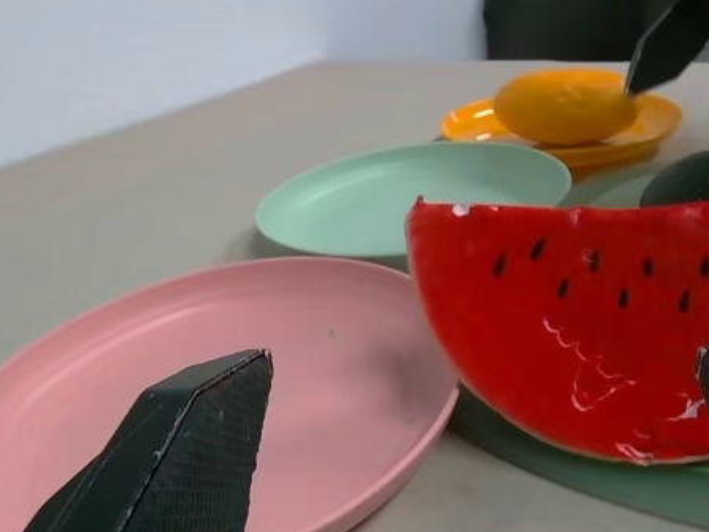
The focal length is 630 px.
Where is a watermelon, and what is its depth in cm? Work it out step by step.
Position in the image: (574, 316)
Edge pixels: (671, 205), (673, 460)
Size in pixels = sqrt((673 - 671)^2 + (460 - 205)^2) = 255 px
Actual size ≈ 8.0 cm
Depth = focal length * actual size / size in pixels = 630 * 8.0 / 255 = 19.8 cm
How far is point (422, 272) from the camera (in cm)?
21.0
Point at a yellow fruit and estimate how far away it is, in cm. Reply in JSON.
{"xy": [560, 107], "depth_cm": 46.2}
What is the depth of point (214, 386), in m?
0.08
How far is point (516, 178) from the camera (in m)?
0.41
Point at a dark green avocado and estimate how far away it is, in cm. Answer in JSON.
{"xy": [708, 177], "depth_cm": 27.3}
